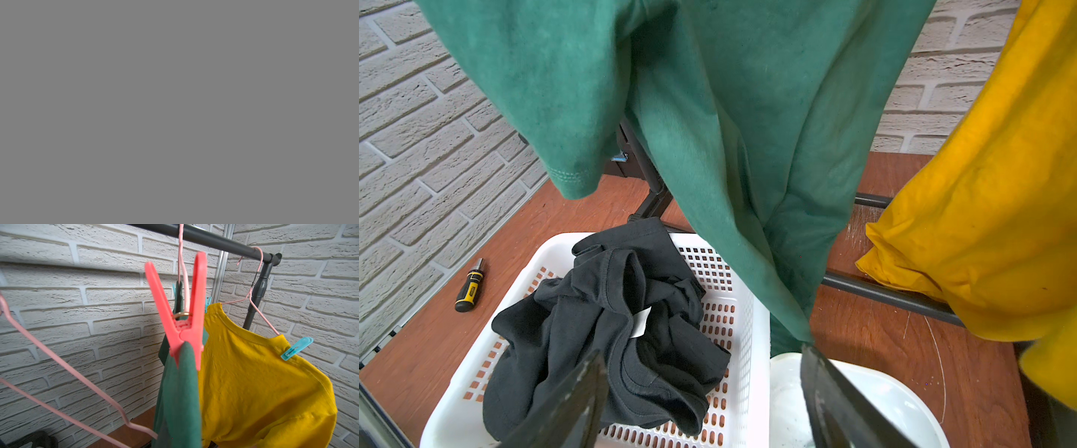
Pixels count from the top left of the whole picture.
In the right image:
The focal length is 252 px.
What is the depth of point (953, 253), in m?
0.257
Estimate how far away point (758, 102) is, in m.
0.191
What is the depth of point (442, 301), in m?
0.516
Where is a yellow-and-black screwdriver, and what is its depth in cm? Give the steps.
Position in the image: (470, 286)
Opposite edges: (462, 311), (479, 259)
Size in the image = sqrt((479 - 462)^2 + (311 - 259)^2) = 55 px
Actual size ≈ 10.6 cm
Distance from the camera = focal length * actual size / size in the image = 252 * 10.6 / 55 = 48.6 cm
